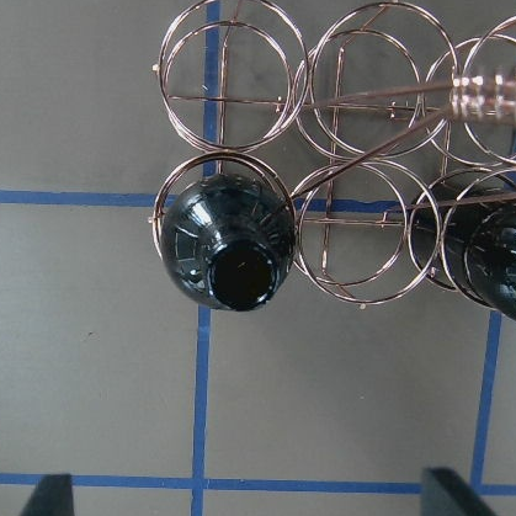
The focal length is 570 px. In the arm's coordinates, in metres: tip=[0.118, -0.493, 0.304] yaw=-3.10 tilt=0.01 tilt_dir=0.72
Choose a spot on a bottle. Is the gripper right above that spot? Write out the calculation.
Bottle: at (211, 260)
Spot straight below the gripper: (219, 307)
Offset right in the picture ≈ -0.009 m
Offset up in the picture ≈ 0.058 m
Picture right, in the arm's axes = (cos(yaw), sin(yaw)) = (cos(-3.10), sin(-3.10)) = (-0.999, -0.042)
Picture up, in the arm's axes = (-sin(yaw), cos(yaw)) = (0.042, -0.999)
Move = offset right × picture right + offset up × picture up = -0.009 × (-0.999, -0.042) + 0.058 × (0.042, -0.999) = (0.011, -0.058) m
New position = tip + move = (0.118, -0.493) + (0.011, -0.058) = (0.129, -0.551) m
Length of the move = √(0.011² + (-0.058)²) = 0.059 m
Lined up (within 0.02 m)? 0.059 ≥ 0.02, so no
